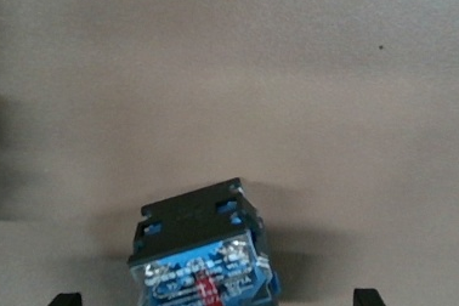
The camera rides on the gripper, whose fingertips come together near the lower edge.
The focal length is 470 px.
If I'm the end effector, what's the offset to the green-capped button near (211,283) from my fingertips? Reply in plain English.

0 mm to the left, 23 mm up and 36 mm back, relative to the hand.

